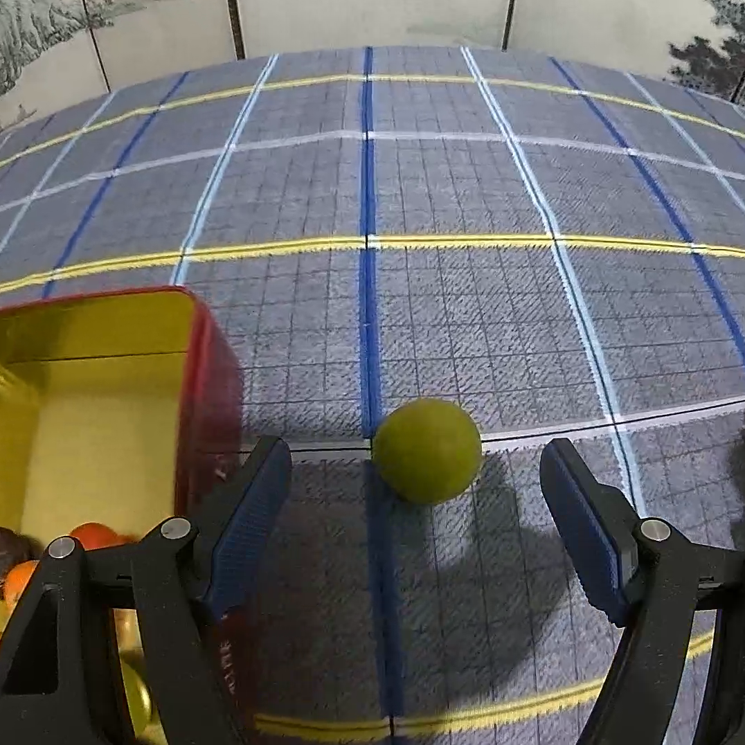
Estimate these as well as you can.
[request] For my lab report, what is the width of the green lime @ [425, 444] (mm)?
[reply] Something like 34 millimetres.
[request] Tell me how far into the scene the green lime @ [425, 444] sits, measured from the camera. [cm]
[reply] 12.8 centimetres from the camera.
